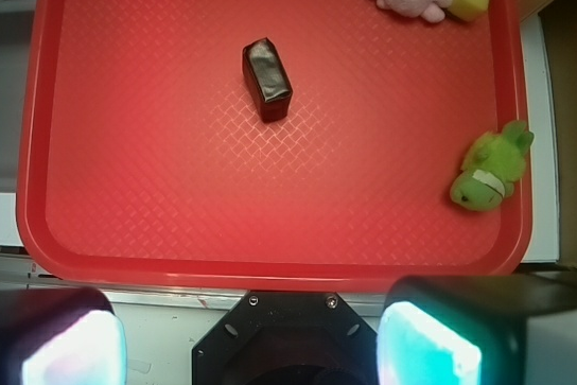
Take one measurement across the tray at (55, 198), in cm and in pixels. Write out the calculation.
Actual span ~ 38.9 cm
Edges: (26, 99), (525, 114)
Span in pixels = sqrt((525 - 26)**2 + (114 - 99)**2) = 499 px
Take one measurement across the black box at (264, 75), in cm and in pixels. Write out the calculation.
Actual span ~ 6.0 cm
Edges: (252, 43), (282, 119)
Span in pixels = sqrt((282 - 252)**2 + (119 - 43)**2) = 82 px
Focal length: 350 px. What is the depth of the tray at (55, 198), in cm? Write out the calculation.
Distance from the camera = focal length * actual span / span in pixels = 350 * 38.9 / 499 = 27.3 cm
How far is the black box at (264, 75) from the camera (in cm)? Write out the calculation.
Distance from the camera = focal length * actual span / span in pixels = 350 * 6.0 / 82 = 25.6 cm
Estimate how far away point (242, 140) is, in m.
0.272
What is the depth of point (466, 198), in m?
0.250
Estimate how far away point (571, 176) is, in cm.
25.2
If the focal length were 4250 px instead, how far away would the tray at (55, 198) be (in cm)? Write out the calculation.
Distance from the camera = focal length * actual span / span in pixels = 4250 * 38.9 / 499 = 331.3 cm
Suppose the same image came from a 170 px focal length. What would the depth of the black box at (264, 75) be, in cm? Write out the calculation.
Distance from the camera = focal length * actual span / span in pixels = 170 * 6.0 / 82 = 12.4 cm
